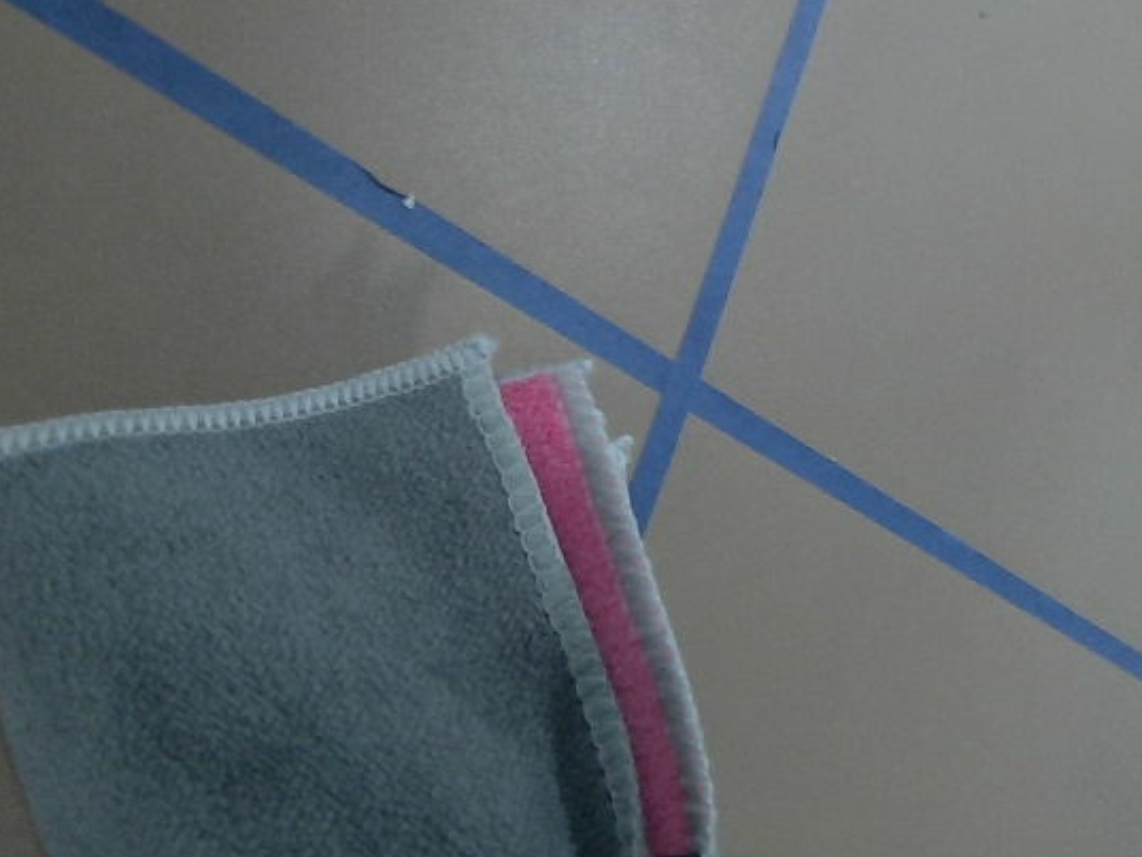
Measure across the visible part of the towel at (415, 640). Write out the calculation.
Actual span ≈ 12.3 cm
Opposite edges: (4, 719), (655, 594)
Apparent span = √((655 - 4)² + (719 - 594)²) = 663 px
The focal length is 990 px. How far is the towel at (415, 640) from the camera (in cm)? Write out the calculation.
Depth = focal length × actual span / apparent span = 990 × 12.3 / 663 = 18.4 cm
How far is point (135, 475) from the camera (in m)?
0.189
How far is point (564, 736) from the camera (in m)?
0.200
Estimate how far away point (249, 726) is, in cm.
18.4
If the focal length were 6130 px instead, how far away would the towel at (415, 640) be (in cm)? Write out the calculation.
Depth = focal length × actual span / apparent span = 6130 × 12.3 / 663 = 113.7 cm
